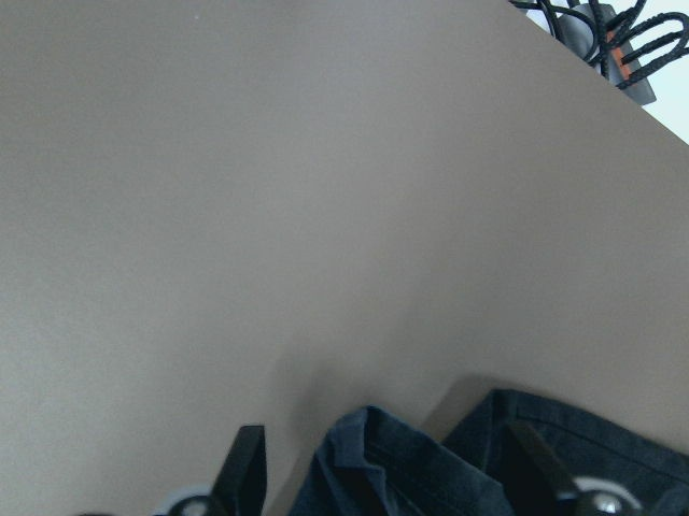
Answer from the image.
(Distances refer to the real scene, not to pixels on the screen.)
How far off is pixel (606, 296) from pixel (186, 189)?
24.8 centimeters
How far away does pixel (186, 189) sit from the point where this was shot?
23.9 centimeters
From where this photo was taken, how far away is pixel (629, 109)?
33.3 centimeters
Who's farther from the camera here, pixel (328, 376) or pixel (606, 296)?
pixel (606, 296)
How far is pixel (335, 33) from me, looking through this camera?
27.8 centimeters
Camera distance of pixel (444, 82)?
29.4 centimeters
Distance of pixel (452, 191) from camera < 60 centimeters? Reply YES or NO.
YES
